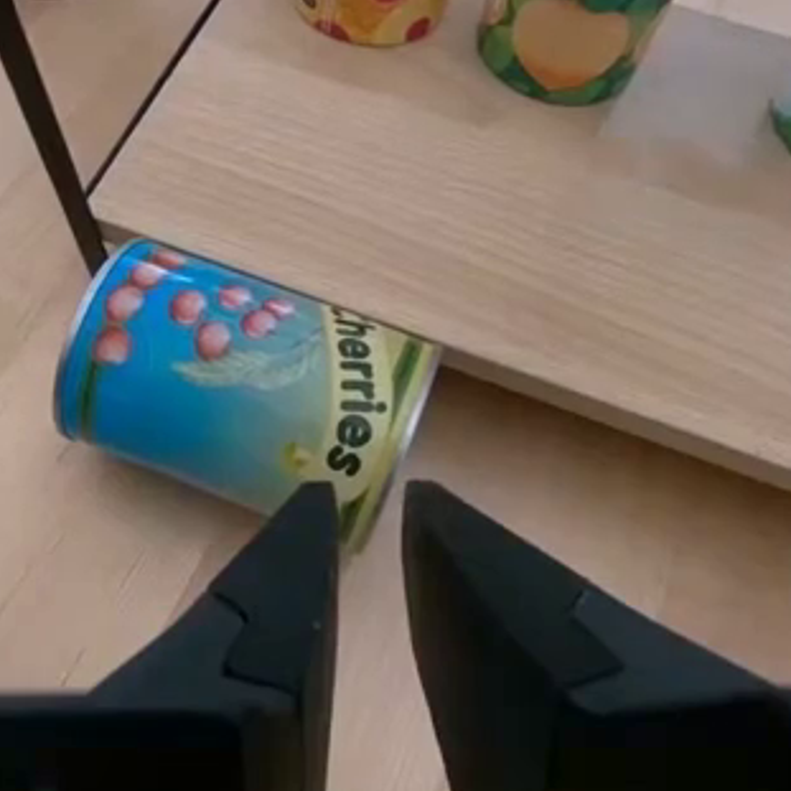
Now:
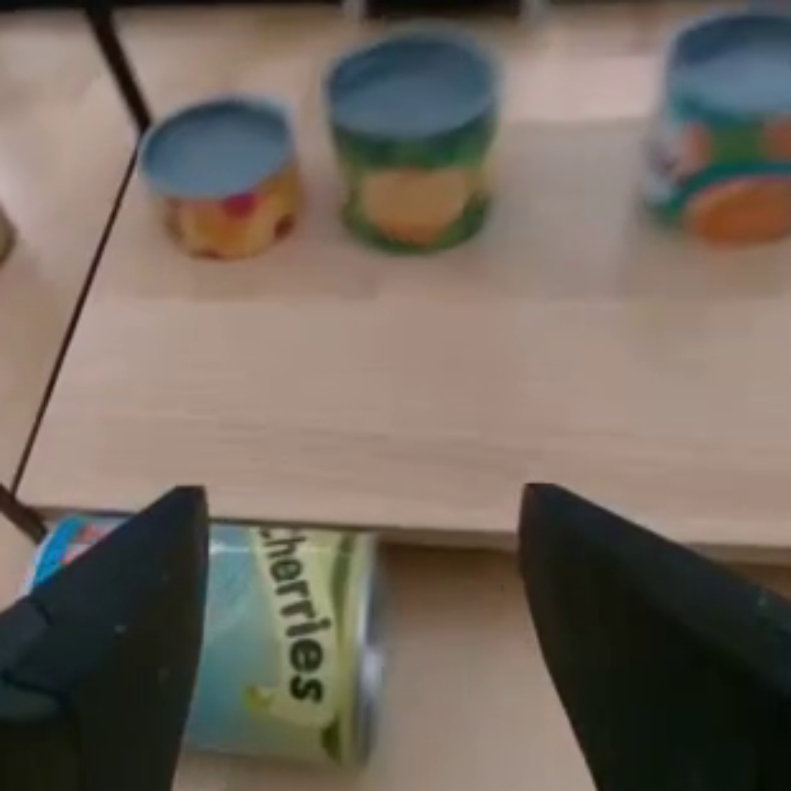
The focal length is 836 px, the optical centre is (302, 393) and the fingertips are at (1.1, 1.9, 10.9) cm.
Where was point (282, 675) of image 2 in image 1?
[324, 443]
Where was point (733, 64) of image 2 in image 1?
out of view
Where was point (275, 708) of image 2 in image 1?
[307, 471]
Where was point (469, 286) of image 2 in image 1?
[584, 146]
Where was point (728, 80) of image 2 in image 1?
out of view
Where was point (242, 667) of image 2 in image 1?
[289, 425]
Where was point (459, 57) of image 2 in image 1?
out of view
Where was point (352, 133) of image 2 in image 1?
out of view
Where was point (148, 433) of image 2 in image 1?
[232, 186]
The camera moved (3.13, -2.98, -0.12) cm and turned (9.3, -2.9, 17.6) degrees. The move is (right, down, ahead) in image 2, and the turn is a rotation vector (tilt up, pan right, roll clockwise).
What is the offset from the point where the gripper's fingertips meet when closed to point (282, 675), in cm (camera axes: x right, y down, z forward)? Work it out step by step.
In image 1: (324, 443)
Lens distortion: small
Corrected for the turn = (324, 443) rotated by (-9.3, 2.9, -17.6) degrees = (402, 564)
Shift in x = 402 - 282 = 120 px
Pixels from centre = 402 - 302 = 100 px
Depth = (focal length * move right - pixels from centre * move ahead) / shift = (836 * 3.13 - 100 * (-0.12)) / 120 = (2616.68 - (-12)) / 120 = 2628.68 / 120 = 21.9 cm
Right of the camera = (x - centre x) * depth / focal length = (282 - 302) * 21.9 / 836 = -0.5 cm
Down from the camera = (y - centre y) * depth / focal length = (675 - 393) * 21.9 / 836 = 7.4 cm
From the fingertips = (right, down, depth) - fingertips = (-0.5, 7.4, 21.9) - (1.1, 1.9, 10.9) = (-1.6, 5.5, 11.0) cm
Between the fingers? no
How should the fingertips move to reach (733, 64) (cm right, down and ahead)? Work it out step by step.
In image 1: out of view, so can't triangulate
Depth: about 28.6 cm
Right of the camera: about 15.0 cm
Down from the camera: about -11.4 cm
From the fingertips = (right, down, depth) - fingertips = (15.0, -11.4, 28.6) - (1.1, 1.9, 10.9) = (13.9, -13.3, 17.7) cm
Between the fingers? no
